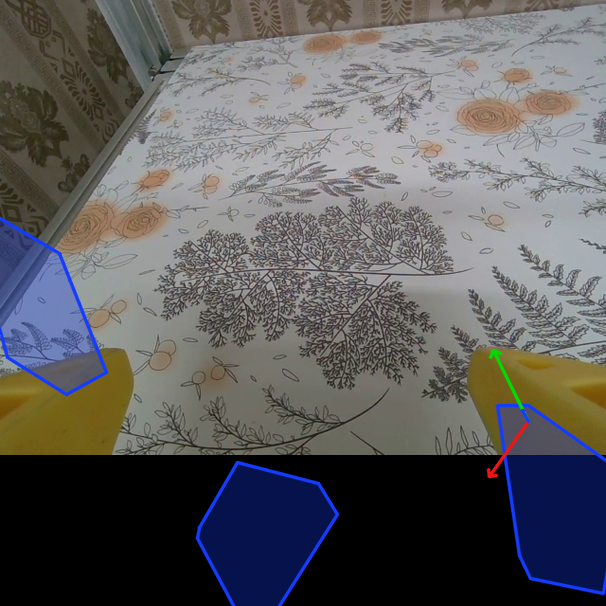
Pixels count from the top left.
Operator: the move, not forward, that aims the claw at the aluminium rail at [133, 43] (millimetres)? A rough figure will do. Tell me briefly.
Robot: 200 mm left and 80 mm up.
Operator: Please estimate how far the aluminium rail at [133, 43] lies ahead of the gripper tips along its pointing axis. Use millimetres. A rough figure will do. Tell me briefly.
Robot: The aluminium rail at [133, 43]: 393 mm.
